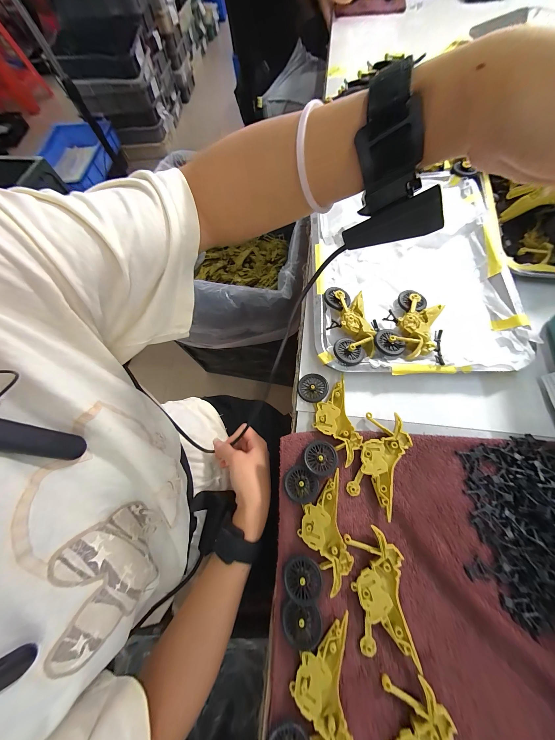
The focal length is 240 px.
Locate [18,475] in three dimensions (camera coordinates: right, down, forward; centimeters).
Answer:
(-16.7, 6.8, 15.5)

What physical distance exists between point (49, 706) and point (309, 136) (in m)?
0.41

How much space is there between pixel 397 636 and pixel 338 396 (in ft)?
0.73

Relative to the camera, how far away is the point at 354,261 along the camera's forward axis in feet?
1.24

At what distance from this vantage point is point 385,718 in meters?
0.20

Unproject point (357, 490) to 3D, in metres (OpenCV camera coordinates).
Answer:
(0.087, 0.131, 0.262)

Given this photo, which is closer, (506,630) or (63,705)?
(63,705)

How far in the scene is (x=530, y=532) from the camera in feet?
0.77

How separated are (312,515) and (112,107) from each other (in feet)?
8.45

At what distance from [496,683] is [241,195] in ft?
1.53

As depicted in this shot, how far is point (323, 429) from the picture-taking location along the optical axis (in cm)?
28.3

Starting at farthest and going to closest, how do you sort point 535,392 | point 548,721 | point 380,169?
point 535,392 → point 548,721 → point 380,169

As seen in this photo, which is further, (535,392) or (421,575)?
(535,392)

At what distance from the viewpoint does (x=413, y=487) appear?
0.26 metres

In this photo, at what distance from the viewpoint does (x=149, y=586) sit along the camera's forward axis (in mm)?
236

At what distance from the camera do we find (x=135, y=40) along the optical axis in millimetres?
1392

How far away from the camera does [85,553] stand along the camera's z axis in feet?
0.58

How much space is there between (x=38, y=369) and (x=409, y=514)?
1.112ft

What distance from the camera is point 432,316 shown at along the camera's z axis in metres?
0.31

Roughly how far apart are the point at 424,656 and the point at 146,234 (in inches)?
17.05

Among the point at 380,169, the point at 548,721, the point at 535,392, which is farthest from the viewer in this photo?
the point at 535,392

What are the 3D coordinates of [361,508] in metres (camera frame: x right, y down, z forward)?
(0.090, 0.149, 0.260)
